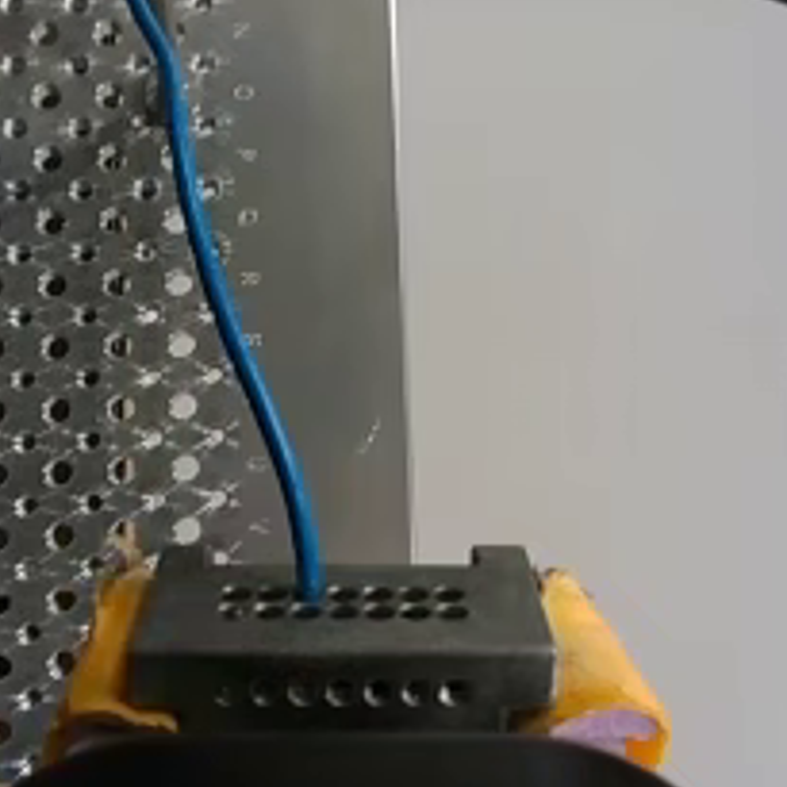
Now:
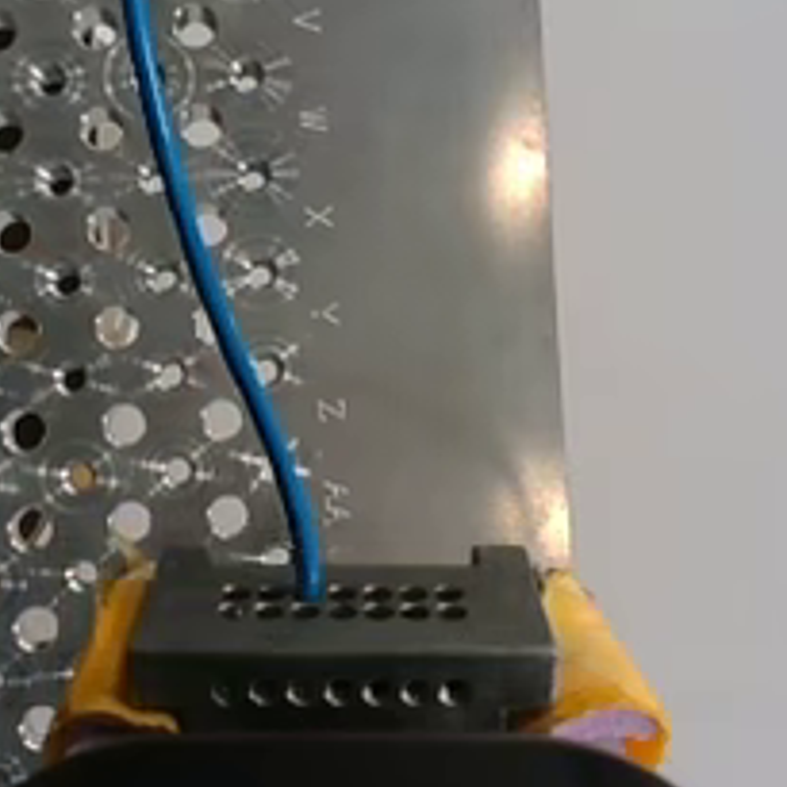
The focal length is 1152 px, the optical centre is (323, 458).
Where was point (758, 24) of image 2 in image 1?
[559, 516]
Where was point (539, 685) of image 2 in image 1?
on the gripper
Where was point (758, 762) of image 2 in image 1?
out of view
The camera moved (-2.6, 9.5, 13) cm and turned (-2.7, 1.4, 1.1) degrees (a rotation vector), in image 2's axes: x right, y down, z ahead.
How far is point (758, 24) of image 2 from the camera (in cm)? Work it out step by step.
In image 1: (559, 516)
Lens distortion: small
Without the rotation = (559, 516) rotated by (2.7, -1.4, -1.1) degrees = (530, 457)
Disparity in y = 457 - 24 = 433 px
Pixels from centre = 457 - 458 = -1 px
Depth = (focal length * move down - pixels from centre * move ahead) / disparity = (1152 * 9.5 - (-1) * 13) / 433 = (10944 - (-13)) / 433 = 10957 / 433 = 25.3 cm
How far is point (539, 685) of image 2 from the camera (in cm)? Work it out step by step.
In image 1: it moves with the camera, so can't triangulate
Depth by eye ~ 10.6 cm
